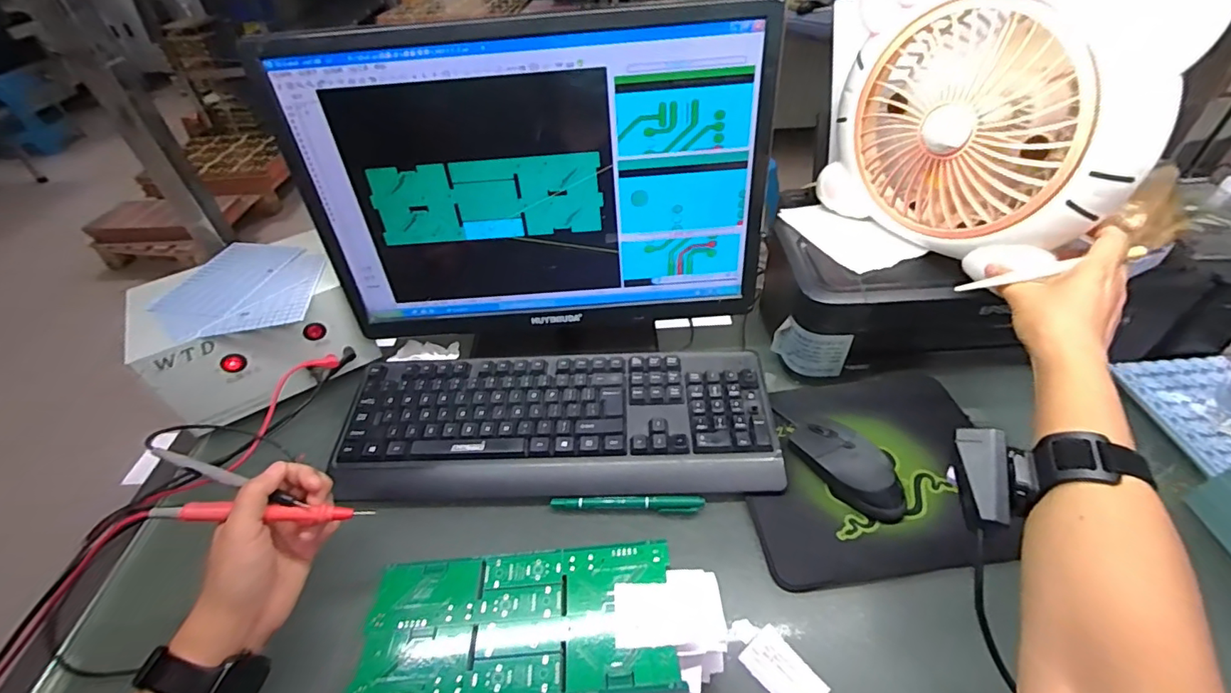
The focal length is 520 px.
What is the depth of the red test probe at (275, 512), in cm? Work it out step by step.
Edge pixels: (153, 509), (375, 514)
Actual span parallel to the image plane ≈ 16.5 cm
Span in the image = √((375 - 153)² + (514 - 509)²) = 222 px
Distance = focal length × actual span / span in the image = 520 × 16.5 / 222 = 38.6 cm
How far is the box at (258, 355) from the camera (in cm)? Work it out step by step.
Edge pixels: (124, 342), (377, 344)
Actual span parallel to the image plane ≈ 29.0 cm
Span in the image = √((377 - 124)² + (344 - 342)²) = 253 px
Distance = focal length × actual span / span in the image = 520 × 29.0 / 253 = 59.6 cm
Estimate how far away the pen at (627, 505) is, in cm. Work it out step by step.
Edge pixels: (549, 505), (705, 505)
Actual span parallel to the image plane ≈ 14.3 cm
Span in the image = 705 - 549 = 156 px
Distance = focal length × actual span / span in the image = 520 × 14.3 / 156 = 47.7 cm
